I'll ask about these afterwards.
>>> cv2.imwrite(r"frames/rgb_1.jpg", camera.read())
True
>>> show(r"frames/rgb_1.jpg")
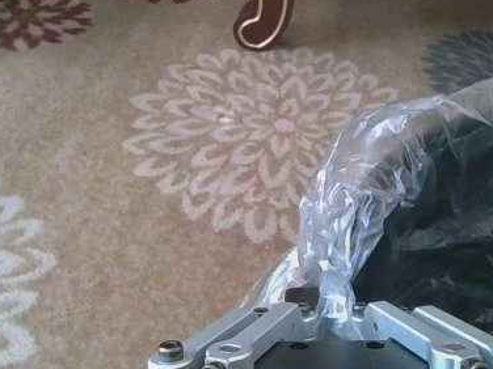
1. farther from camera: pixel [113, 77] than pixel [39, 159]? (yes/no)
Yes
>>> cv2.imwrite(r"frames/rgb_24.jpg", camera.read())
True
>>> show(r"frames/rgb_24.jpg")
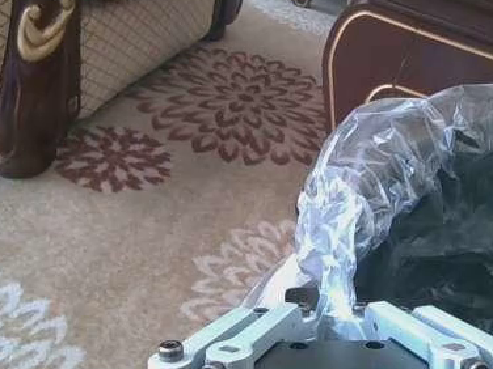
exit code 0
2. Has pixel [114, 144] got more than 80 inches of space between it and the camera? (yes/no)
No
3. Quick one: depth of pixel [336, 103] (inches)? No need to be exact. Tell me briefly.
The camera sees pixel [336, 103] at a depth of 33 inches.
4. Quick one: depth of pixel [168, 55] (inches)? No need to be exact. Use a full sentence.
In this image, the depth of pixel [168, 55] is roughly 51 inches.
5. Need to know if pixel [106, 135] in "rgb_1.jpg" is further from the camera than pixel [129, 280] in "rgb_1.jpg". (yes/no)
Yes
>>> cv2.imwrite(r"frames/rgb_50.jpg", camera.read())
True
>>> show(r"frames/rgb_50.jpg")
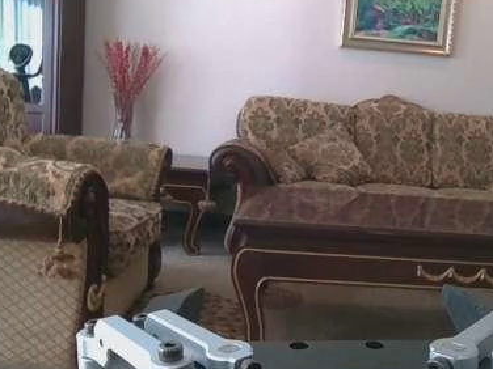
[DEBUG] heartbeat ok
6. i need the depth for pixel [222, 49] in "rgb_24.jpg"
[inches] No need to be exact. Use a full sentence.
From where the picture was taken, pixel [222, 49] in "rgb_24.jpg" is about 61 inches away.
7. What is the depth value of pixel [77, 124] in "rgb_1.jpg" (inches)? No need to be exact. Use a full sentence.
The picture puts pixel [77, 124] in "rgb_1.jpg" at a depth of 29 inches.
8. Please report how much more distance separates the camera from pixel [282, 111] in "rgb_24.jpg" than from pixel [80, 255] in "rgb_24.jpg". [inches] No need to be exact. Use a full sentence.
Compared with pixel [80, 255] in "rgb_24.jpg", pixel [282, 111] in "rgb_24.jpg" is farther from the lens by 20 inches.
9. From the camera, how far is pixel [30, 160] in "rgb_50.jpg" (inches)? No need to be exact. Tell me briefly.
The depth of pixel [30, 160] in "rgb_50.jpg" is 56 inches.
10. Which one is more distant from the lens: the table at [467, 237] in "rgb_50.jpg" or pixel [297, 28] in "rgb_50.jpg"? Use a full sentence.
Of the table at [467, 237] in "rgb_50.jpg" and pixel [297, 28] in "rgb_50.jpg", the one with the larger depth is pixel [297, 28] in "rgb_50.jpg".
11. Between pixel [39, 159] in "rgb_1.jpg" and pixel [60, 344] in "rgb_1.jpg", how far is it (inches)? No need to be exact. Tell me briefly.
From pixel [60, 344] in "rgb_1.jpg" to pixel [39, 159] in "rgb_1.jpg" it is 11 inches.
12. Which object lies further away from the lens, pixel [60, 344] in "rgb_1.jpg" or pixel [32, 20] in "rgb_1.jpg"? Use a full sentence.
For pixel [60, 344] in "rgb_1.jpg" versus pixel [32, 20] in "rgb_1.jpg", the deeper object is pixel [32, 20] in "rgb_1.jpg".
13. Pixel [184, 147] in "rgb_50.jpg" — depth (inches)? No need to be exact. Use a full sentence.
The distance from the camera to pixel [184, 147] in "rgb_50.jpg" is 149 inches.
